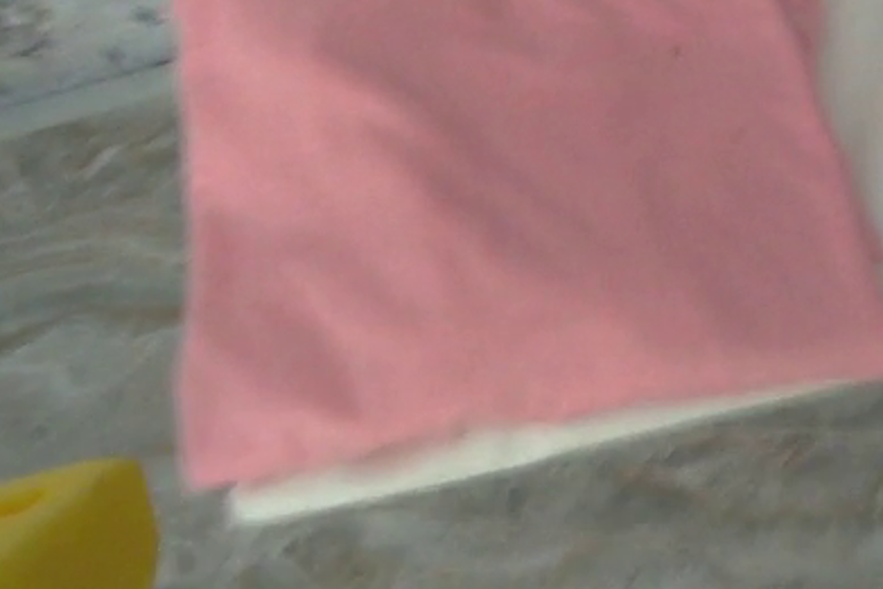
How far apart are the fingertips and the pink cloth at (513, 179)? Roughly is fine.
207 millimetres in a straight line.
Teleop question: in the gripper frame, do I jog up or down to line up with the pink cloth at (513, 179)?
It's down in the gripper's frame.
